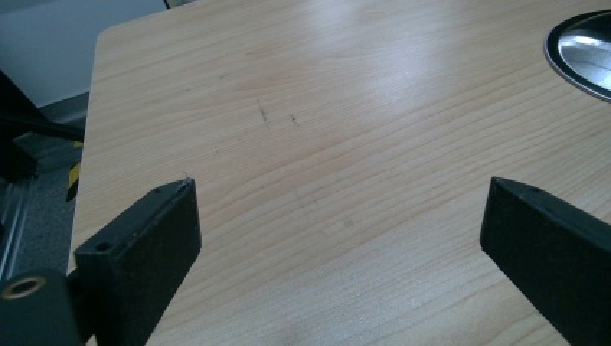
Query: Can you tell how far the spot at pixel column 320, row 261 is from the camera? Roughly is fine.
Result: around 174 millimeters
Query: Between the spot at pixel column 49, row 91 and the spot at pixel column 229, row 291, how far is it? Roughly is fine.
Result: around 1537 millimeters
Query: The spot at pixel column 36, row 219 is how far from the camera? Roughly is fine.
Result: around 1045 millimeters
Query: Camera distance of the spot at pixel column 229, row 291? Roughly is fine.
Result: around 170 millimeters
Query: How far away from the viewer does the spot at pixel column 49, row 91 sit? Roughly is fine.
Result: around 1265 millimeters
Query: Is the spot at pixel column 118, row 309 farther from the camera than the spot at pixel column 499, row 280, or is it the other way around?
Result: the spot at pixel column 499, row 280
